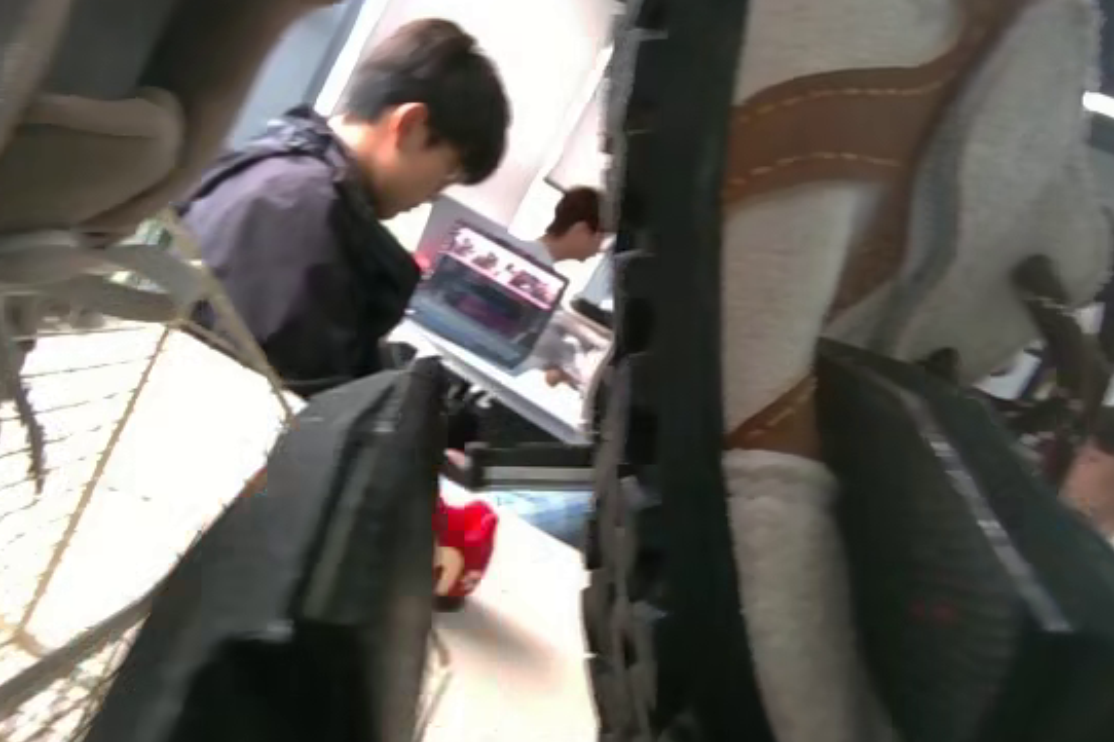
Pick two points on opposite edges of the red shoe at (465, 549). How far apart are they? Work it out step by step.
Physical span ≈ 5.9 cm
Edge pixels: (465, 504), (465, 599)
Apparent span = 599 − 504 = 95 px
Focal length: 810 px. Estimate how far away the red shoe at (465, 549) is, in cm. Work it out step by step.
Distance = focal length × physical span / apparent span = 810 × 5.9 / 95 = 50.3 cm
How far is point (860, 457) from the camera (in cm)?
8.3
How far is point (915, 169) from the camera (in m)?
0.10
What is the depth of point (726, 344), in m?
0.09
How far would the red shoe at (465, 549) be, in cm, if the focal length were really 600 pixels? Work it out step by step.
Distance = focal length × physical span / apparent span = 600 × 5.9 / 95 = 37.3 cm
